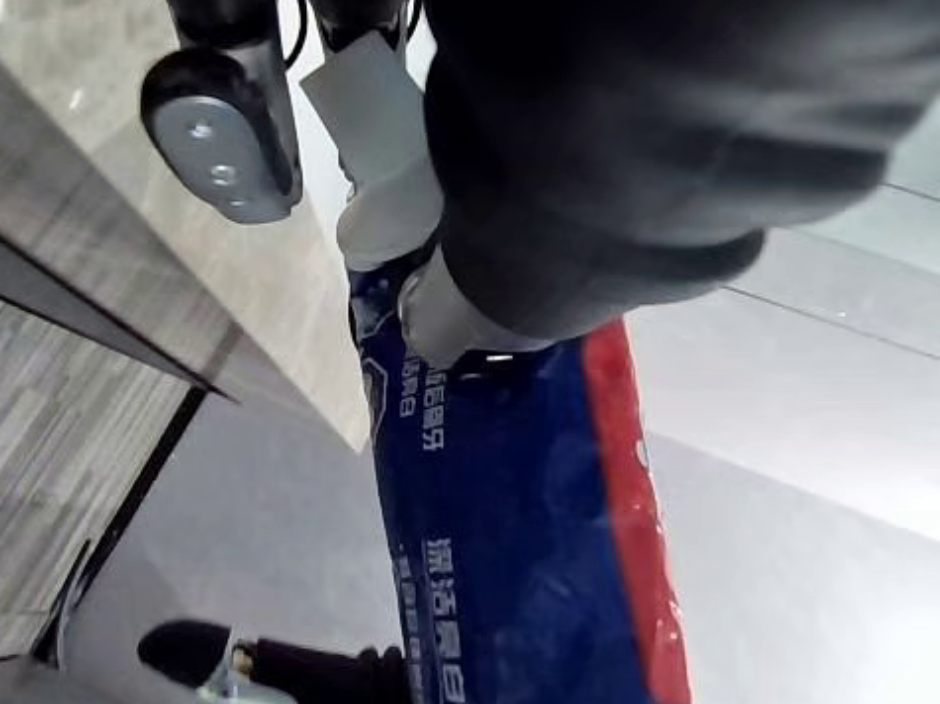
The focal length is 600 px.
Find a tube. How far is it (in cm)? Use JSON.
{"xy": [523, 503], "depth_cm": 8.1}
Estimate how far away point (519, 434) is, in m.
0.084
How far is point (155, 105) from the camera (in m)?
0.095
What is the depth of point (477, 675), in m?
0.080
